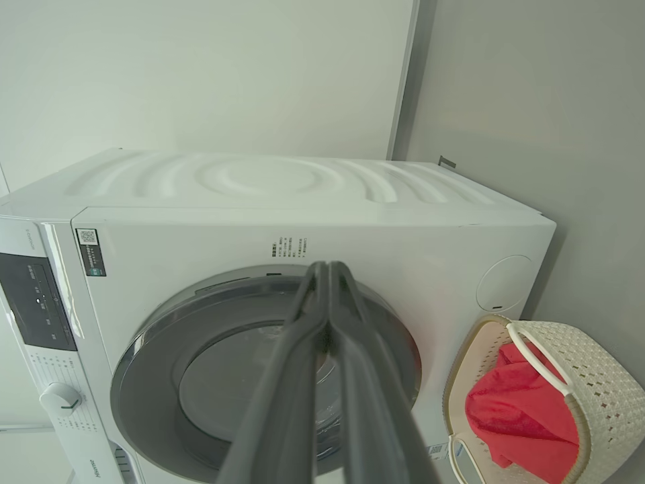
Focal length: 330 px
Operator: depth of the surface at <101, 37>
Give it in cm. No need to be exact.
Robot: 65 cm
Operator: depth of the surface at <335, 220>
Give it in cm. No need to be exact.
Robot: 28 cm
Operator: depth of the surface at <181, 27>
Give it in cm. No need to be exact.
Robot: 69 cm
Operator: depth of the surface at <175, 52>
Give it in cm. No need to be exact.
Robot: 69 cm
